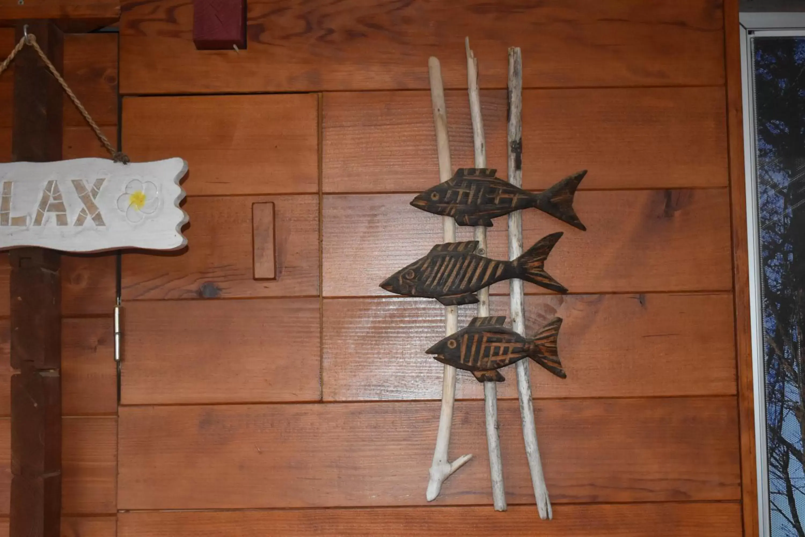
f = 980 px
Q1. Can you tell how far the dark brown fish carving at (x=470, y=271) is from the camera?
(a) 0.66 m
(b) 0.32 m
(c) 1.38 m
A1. (c) 1.38 m

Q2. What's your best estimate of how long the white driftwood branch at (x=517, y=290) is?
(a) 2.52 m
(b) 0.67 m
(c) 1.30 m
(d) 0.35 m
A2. (b) 0.67 m

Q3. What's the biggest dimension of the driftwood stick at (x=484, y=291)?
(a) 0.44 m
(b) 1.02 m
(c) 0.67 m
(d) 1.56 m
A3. (c) 0.67 m

